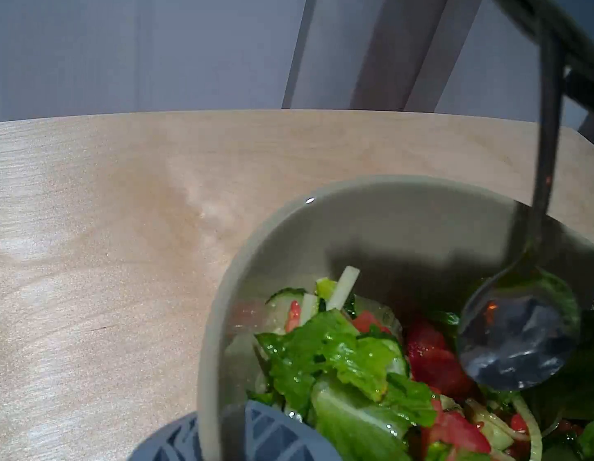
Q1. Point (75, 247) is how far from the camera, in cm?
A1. 23.0 centimetres.

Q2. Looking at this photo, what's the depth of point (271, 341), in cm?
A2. 14.4 centimetres.

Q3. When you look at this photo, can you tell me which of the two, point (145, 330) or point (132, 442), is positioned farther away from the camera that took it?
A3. Point (145, 330).

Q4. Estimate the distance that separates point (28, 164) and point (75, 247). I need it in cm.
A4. 10.1 centimetres.

